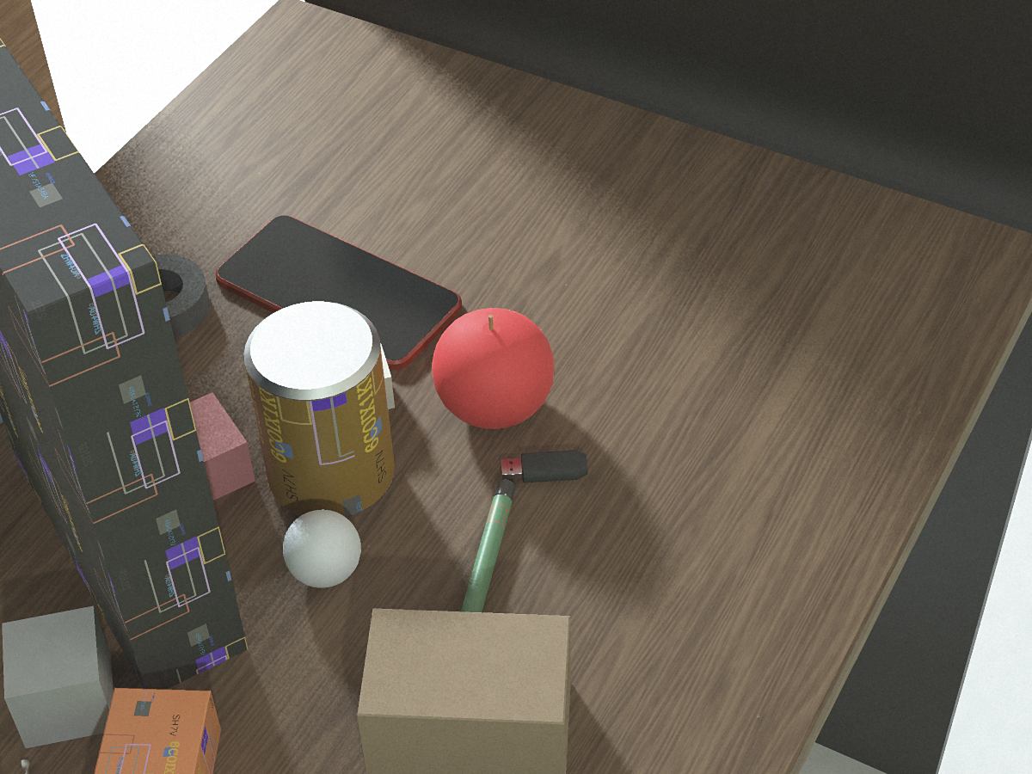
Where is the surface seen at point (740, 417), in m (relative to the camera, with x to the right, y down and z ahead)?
(0.134, 0.018, 1.077)

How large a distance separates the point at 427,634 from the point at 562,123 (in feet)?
1.591

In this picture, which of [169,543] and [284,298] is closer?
[169,543]

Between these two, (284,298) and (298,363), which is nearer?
(298,363)

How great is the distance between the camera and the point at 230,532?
1.027 meters

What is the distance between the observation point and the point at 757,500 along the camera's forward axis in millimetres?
1033

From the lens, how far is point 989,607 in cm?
189.0

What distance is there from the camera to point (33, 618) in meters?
0.932

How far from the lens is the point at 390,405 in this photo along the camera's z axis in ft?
3.565

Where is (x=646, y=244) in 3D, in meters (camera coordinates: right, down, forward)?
(0.085, -0.093, 1.181)

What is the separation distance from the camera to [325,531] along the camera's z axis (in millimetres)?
973

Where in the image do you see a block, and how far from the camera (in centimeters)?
(57,676), 90.8 centimeters

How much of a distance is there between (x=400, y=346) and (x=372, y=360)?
0.146 metres

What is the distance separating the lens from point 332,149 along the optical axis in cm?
125.6

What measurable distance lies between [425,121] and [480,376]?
1.010ft

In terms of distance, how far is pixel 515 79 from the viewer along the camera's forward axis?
1303mm

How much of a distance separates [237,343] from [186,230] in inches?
4.57

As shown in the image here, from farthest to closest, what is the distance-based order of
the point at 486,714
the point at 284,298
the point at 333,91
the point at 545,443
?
the point at 333,91 → the point at 284,298 → the point at 545,443 → the point at 486,714
